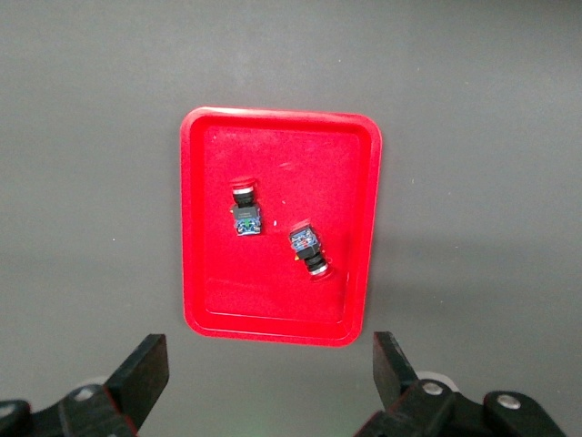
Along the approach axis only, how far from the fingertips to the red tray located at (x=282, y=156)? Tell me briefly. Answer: The axial distance from the jaws to the red tray located at (x=282, y=156) is 33.9 centimetres.
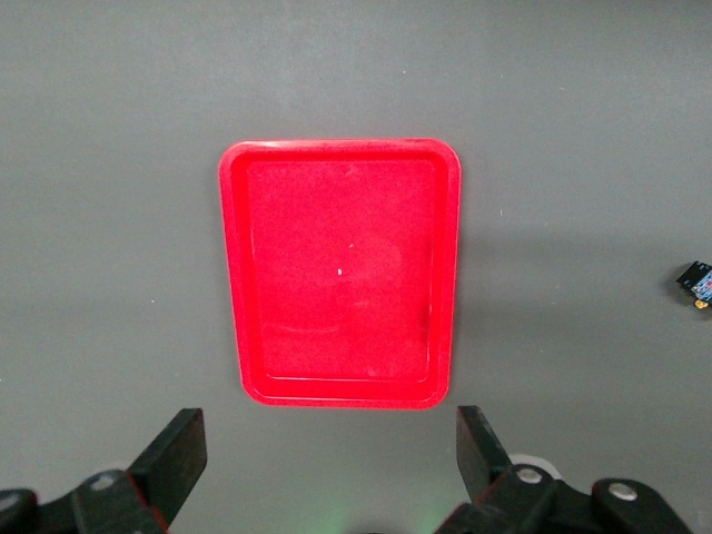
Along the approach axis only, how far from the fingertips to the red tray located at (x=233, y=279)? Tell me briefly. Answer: The axial distance from the jaws to the red tray located at (x=233, y=279) is 35.8 centimetres.
